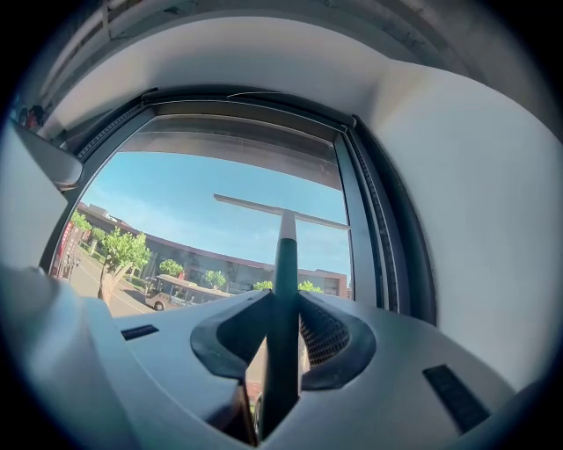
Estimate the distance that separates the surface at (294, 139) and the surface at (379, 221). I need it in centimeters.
about 42.6 centimetres

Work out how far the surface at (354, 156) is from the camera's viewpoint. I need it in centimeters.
about 29.8 centimetres

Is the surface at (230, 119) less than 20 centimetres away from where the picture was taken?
no

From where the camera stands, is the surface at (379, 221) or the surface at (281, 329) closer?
the surface at (281, 329)

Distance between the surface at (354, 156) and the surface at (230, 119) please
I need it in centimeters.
about 45.1 centimetres

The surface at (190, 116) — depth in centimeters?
about 37.1 centimetres

